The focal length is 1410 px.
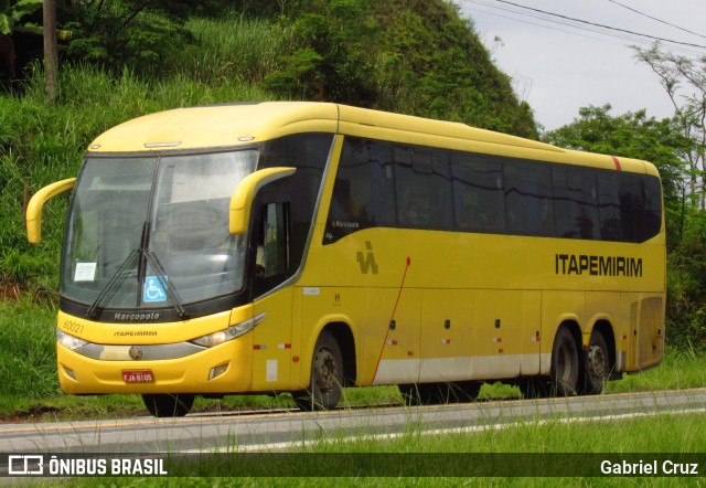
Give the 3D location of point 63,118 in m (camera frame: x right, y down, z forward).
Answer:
(-5.54, -2.40, 27.02)

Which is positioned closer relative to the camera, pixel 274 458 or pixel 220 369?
pixel 274 458

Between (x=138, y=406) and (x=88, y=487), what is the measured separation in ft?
34.7

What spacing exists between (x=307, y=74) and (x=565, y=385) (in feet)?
48.1

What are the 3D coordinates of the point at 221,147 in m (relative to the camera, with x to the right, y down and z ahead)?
(-1.48, -1.08, 15.80)

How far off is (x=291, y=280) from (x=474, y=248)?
4615 mm

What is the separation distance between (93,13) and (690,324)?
1581 cm

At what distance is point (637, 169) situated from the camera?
24906 millimetres

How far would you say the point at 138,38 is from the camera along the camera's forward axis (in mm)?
30297

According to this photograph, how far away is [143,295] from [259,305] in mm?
1261

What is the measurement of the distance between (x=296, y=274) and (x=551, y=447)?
604cm

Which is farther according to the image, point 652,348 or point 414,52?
point 414,52

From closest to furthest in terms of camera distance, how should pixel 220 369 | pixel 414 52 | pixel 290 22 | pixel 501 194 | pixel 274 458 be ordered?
1. pixel 274 458
2. pixel 220 369
3. pixel 501 194
4. pixel 290 22
5. pixel 414 52

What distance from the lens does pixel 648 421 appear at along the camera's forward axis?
1227cm

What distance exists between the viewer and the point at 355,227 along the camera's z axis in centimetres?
1714

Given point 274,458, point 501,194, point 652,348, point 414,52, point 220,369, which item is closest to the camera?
point 274,458

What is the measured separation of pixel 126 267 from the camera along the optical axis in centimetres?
1552

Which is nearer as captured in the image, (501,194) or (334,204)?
(334,204)

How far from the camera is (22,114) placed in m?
26.8

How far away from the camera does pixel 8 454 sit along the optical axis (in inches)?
396

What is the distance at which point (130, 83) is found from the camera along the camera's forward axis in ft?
96.4

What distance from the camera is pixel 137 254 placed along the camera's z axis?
50.8 ft

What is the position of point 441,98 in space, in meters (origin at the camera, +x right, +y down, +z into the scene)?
(2.52, -4.11, 40.03)
